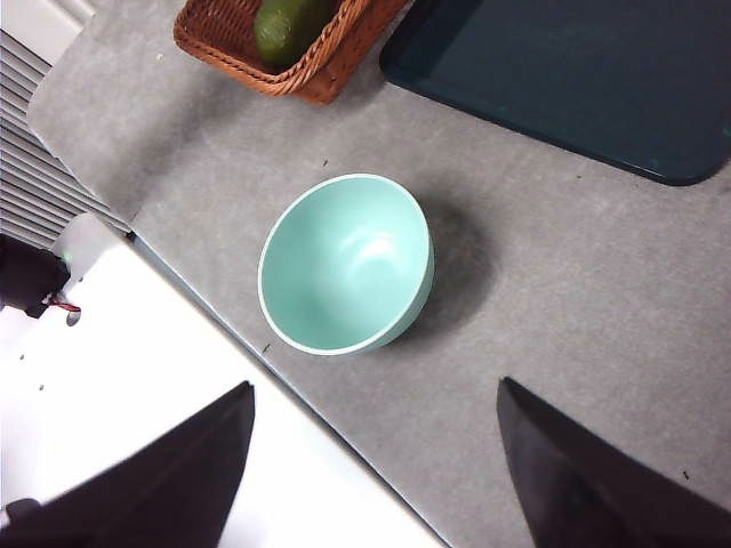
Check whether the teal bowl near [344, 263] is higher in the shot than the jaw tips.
yes
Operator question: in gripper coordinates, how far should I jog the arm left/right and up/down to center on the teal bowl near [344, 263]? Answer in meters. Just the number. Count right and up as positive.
(-0.023, -0.058)
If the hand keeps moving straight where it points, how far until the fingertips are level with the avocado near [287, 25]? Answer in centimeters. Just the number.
37.2
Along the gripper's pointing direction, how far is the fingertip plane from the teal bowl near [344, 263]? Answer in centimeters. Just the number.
25.1
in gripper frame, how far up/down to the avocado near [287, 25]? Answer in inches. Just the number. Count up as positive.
4.3
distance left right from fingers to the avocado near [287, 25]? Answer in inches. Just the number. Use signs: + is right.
-2.9
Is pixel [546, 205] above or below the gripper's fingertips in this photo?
above
